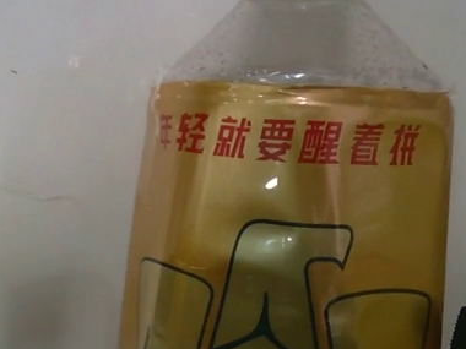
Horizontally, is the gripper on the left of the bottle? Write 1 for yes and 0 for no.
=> 1
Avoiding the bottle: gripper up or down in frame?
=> Down
